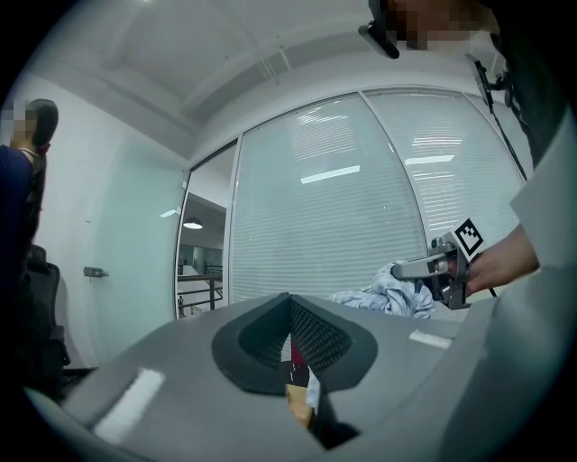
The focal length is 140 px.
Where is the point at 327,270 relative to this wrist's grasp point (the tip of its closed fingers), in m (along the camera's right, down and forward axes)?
(0.181, 0.143, 0.526)

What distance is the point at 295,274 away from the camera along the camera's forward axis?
0.693 m

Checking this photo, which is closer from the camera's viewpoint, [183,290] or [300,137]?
[300,137]

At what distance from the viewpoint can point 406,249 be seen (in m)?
0.510

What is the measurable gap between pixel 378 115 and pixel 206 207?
2687mm

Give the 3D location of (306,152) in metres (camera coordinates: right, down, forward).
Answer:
(0.113, -0.516, 0.825)

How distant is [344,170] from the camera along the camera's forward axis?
0.700m

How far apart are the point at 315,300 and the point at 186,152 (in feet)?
7.949

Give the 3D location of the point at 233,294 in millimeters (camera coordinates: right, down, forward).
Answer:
(-362, 426, 813)

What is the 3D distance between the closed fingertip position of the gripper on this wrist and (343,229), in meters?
0.597

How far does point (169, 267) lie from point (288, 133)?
1790mm

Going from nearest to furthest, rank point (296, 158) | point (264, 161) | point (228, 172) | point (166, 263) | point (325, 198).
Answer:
point (325, 198), point (296, 158), point (264, 161), point (166, 263), point (228, 172)

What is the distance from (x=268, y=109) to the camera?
1115mm

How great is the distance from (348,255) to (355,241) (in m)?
0.077

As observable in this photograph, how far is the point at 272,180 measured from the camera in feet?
2.887

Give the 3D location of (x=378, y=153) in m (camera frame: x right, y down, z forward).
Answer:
(0.510, -0.436, 0.638)

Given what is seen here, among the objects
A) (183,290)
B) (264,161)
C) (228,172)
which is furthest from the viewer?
(228,172)

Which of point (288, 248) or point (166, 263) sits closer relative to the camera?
point (288, 248)

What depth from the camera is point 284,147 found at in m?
0.907

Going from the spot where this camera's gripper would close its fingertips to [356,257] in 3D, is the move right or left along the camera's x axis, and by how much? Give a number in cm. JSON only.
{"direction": "right", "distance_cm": 30.9}

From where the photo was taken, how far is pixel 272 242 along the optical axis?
0.783m

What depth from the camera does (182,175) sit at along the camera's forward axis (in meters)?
1.447

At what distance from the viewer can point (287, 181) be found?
83.2 centimetres

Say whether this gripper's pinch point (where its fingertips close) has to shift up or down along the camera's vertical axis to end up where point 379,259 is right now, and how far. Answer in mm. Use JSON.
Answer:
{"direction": "down", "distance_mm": 82}

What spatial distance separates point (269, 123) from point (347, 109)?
2.242ft

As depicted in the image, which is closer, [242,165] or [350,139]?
[350,139]

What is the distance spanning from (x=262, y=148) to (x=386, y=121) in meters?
0.925
